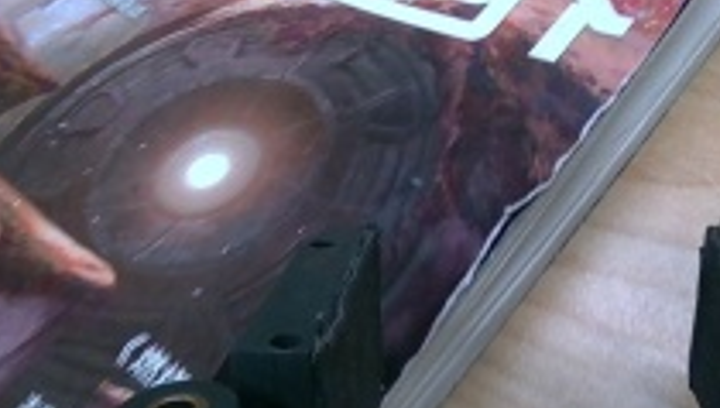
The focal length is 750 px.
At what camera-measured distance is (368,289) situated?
0.299 ft

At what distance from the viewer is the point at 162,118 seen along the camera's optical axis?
0.540 ft

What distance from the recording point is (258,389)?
71mm

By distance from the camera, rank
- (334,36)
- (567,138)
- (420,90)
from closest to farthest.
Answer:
(567,138) < (420,90) < (334,36)

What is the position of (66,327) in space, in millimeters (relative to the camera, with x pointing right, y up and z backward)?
(-51, -22, -140)

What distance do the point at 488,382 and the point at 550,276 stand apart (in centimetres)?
2.2

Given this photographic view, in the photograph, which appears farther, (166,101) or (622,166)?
(166,101)

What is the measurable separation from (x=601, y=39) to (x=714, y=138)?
0.097 ft

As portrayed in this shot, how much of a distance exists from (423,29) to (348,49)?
0.65 inches

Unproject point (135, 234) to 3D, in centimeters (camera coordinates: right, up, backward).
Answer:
(-4.1, -0.6, -14.8)

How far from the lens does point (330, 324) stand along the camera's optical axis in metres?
0.076

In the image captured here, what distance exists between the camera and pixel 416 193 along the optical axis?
12.8 centimetres

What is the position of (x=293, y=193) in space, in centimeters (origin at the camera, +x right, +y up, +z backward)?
(-1.2, 0.2, -14.0)

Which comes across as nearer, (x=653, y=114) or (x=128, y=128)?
(x=653, y=114)

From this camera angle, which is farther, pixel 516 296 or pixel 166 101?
pixel 166 101

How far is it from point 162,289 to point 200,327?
0.018m

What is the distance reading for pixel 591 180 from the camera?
0.131 m

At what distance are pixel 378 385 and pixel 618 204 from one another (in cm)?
6.4

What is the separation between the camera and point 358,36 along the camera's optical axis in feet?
0.521

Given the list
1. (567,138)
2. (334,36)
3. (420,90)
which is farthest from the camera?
(334,36)

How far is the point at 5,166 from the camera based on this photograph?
0.171m

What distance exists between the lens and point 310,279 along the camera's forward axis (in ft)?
0.280
